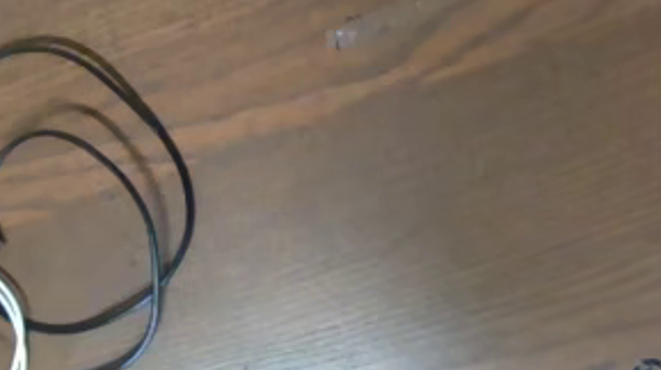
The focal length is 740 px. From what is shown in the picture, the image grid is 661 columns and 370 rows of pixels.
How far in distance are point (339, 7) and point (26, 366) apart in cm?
30.3

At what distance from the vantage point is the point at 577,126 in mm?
440

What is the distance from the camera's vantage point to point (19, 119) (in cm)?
46.4

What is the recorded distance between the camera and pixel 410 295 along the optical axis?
445 millimetres

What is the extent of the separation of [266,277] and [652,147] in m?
0.229

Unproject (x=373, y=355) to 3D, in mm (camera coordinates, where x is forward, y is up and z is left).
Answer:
(447, -101, -24)

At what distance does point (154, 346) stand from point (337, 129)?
17.7 centimetres

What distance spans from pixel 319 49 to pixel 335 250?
0.398 ft

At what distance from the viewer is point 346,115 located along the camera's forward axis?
44.9 cm

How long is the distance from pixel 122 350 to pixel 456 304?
0.207 metres

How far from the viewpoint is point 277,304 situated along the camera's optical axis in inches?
17.75

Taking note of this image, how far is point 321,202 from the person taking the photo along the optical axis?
1.475 feet

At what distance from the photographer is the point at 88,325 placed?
459 millimetres

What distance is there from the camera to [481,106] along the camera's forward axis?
44.4cm

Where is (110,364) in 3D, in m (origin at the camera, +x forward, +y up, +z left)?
(0.458, -0.114, 0.140)

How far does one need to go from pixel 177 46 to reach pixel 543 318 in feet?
0.885

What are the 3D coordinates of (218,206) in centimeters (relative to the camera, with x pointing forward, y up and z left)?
(45.4, -1.3, 7.0)

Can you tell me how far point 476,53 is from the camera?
1.457ft
